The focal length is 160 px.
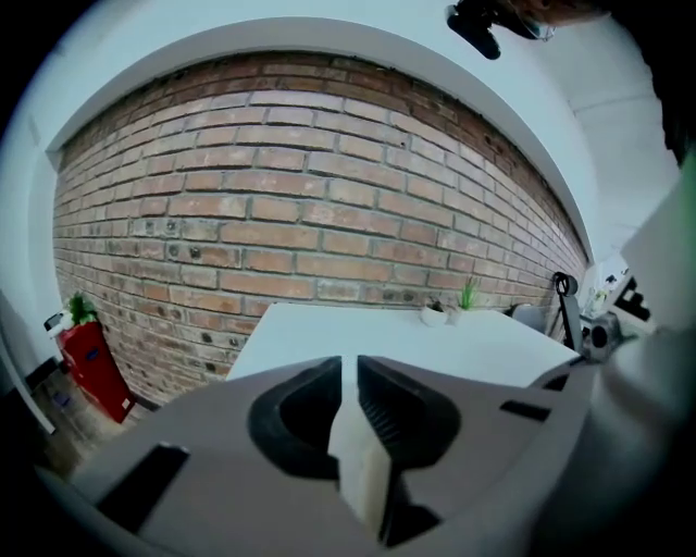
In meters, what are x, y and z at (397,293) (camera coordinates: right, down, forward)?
(0.127, 0.045, 0.426)

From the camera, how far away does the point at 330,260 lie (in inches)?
14.66

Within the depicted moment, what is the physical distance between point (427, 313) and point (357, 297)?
0.174 meters

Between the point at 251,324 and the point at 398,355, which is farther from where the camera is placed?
the point at 251,324

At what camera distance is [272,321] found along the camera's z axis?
0.285 metres

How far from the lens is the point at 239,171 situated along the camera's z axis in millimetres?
287

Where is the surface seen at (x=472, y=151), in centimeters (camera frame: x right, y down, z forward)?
(39.2, -40.1, 37.3)

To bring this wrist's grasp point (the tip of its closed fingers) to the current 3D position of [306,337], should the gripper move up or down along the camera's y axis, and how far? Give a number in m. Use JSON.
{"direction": "down", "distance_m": 0.050}

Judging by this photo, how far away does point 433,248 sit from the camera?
41.7 cm

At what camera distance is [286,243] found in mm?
345

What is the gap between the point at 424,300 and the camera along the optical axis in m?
0.450

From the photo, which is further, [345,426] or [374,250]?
[374,250]

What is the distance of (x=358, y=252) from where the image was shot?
15.00 inches

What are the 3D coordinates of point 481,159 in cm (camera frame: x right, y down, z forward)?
(43.5, -38.9, 38.4)

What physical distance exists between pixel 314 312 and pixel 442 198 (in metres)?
0.445

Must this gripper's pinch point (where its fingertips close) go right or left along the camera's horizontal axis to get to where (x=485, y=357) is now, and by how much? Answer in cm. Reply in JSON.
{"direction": "right", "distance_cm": 25.0}

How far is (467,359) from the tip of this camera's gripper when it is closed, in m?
0.256

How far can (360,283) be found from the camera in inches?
15.72

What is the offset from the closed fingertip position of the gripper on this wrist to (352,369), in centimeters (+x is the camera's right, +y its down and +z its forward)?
(-0.4, 7.2, 9.1)

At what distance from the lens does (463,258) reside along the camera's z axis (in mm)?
447

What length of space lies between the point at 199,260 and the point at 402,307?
1.776ft

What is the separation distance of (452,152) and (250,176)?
546mm

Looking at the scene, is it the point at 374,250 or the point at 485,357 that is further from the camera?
the point at 374,250

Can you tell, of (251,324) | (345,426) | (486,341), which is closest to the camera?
(345,426)

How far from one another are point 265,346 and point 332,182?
0.347 metres

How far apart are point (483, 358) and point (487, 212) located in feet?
1.534

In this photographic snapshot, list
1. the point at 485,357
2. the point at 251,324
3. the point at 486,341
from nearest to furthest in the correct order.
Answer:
the point at 485,357 < the point at 486,341 < the point at 251,324
